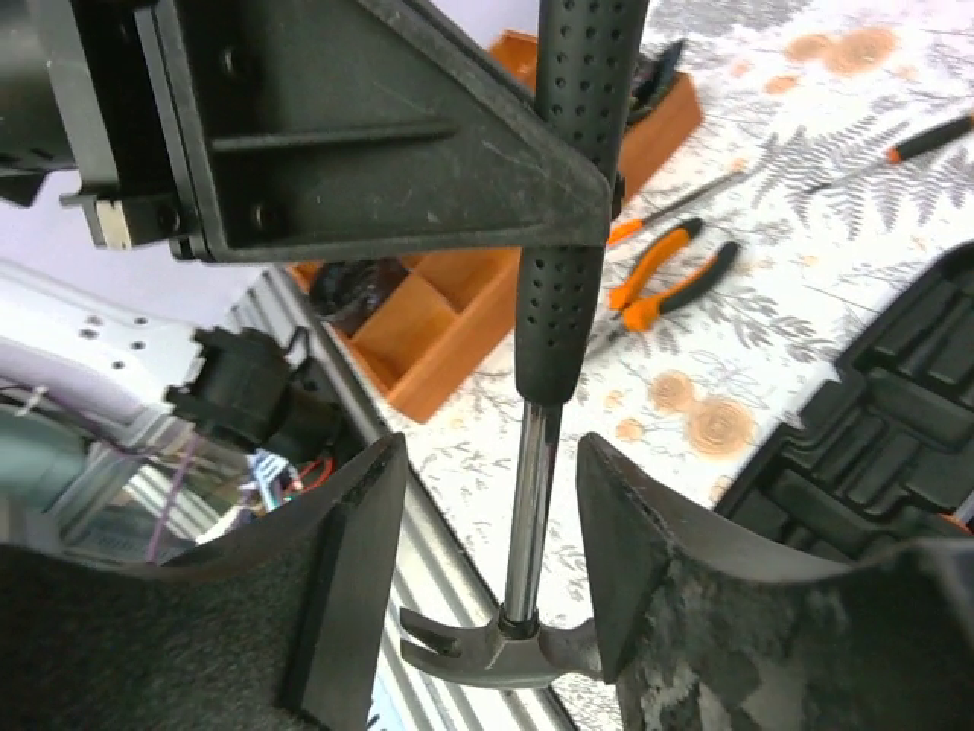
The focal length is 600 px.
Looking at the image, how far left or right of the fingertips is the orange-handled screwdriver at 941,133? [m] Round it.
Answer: right 0.28
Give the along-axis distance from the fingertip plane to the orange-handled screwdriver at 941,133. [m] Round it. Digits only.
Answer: 0.27
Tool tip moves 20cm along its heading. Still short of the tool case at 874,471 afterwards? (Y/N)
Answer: N
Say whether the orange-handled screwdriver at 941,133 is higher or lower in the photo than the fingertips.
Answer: higher
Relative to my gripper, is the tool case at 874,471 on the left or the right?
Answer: right
